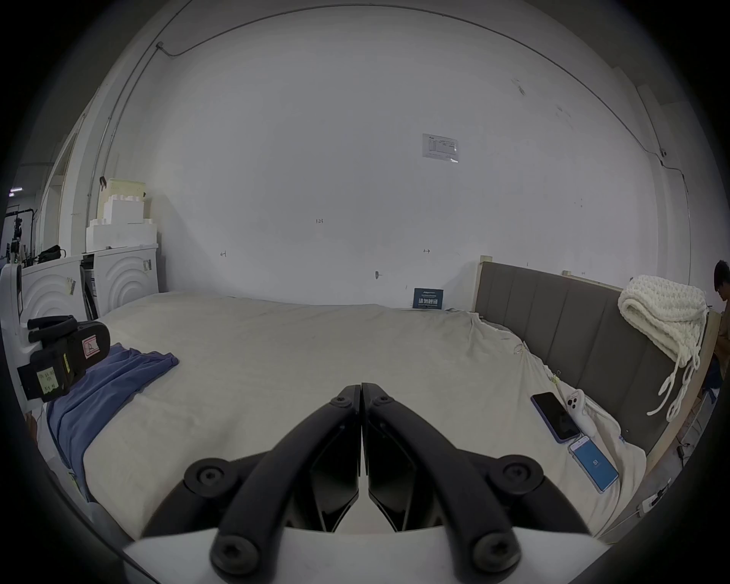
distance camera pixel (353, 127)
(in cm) Estimated at 101.1 centimeters.
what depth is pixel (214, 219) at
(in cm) 112.6 centimeters.
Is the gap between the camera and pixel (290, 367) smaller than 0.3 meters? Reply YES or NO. NO
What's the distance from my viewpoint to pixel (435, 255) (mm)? 1169 millimeters from the camera.
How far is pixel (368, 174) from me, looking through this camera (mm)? The depth is 1079 millimeters.
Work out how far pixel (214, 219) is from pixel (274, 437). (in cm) Best guess: 136.6 centimeters.
